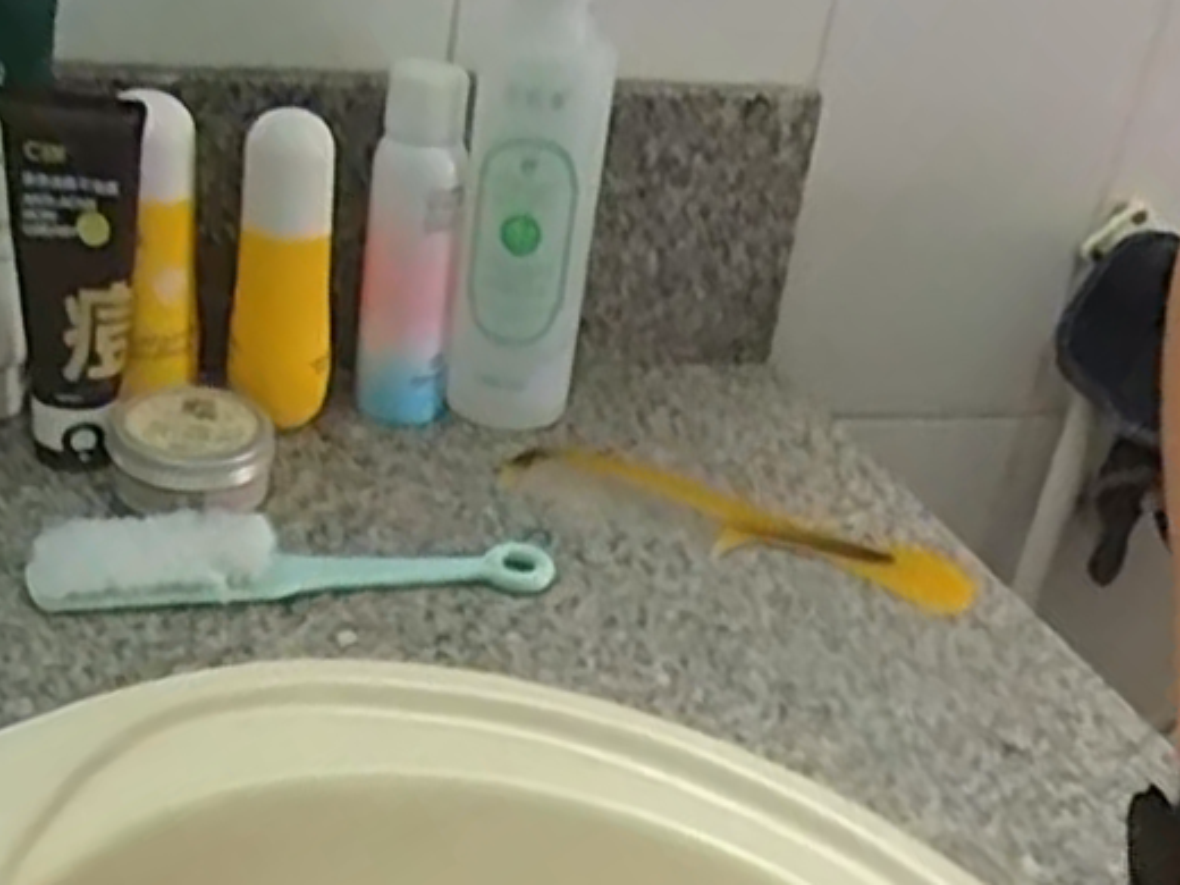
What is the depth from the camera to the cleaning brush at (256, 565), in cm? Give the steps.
Edges: (24, 569), (540, 546)
Actual span across the line of sight ~ 20.8 cm
Span in pixels = sqrt((540 - 24)**2 + (569 - 546)**2) = 517 px
Focal length ~ 1460 px
Depth = focal length * actual span / span in pixels = 1460 * 20.8 / 517 = 58.7 cm
